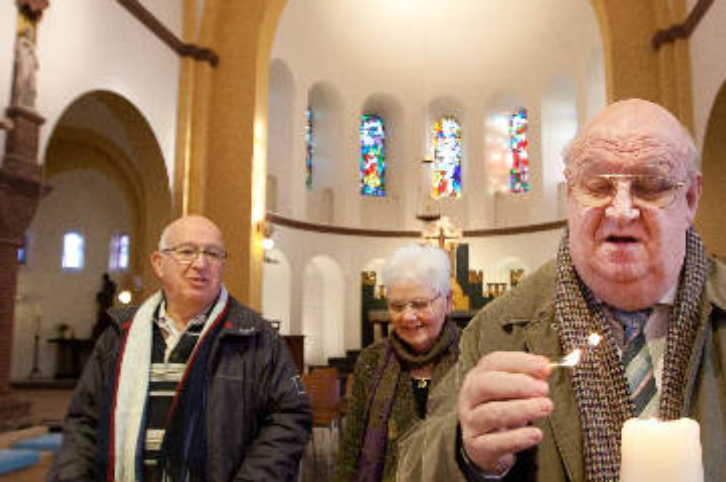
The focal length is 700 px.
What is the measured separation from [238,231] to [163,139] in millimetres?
1676

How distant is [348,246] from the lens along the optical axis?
17.8m

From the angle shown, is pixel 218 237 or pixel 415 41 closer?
pixel 218 237

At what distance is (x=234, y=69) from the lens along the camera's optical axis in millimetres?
11180

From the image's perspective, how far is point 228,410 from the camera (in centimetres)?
248

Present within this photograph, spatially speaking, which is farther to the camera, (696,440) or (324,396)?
(324,396)

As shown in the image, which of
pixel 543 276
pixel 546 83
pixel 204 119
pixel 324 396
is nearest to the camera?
pixel 543 276

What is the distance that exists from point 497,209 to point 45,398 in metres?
11.2

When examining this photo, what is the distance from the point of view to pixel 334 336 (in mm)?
17724

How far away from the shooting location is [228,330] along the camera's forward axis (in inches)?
101

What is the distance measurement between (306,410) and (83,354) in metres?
15.7

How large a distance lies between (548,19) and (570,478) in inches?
685

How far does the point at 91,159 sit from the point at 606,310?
17363 mm

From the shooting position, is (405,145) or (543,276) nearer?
(543,276)

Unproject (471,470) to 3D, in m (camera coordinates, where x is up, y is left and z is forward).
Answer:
(-0.35, -0.17, 1.07)

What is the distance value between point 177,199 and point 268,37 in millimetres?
3037

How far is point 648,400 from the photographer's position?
1.26 m

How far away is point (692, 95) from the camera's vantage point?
30.2ft

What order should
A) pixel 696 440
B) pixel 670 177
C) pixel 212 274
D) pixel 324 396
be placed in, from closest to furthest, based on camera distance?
pixel 696 440 < pixel 670 177 < pixel 212 274 < pixel 324 396

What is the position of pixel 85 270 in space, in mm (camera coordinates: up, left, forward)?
(-700, 6665, 17766)

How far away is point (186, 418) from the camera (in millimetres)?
2433

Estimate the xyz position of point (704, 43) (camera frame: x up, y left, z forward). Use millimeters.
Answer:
(2566, -4416, 8613)

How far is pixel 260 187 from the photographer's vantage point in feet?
36.5
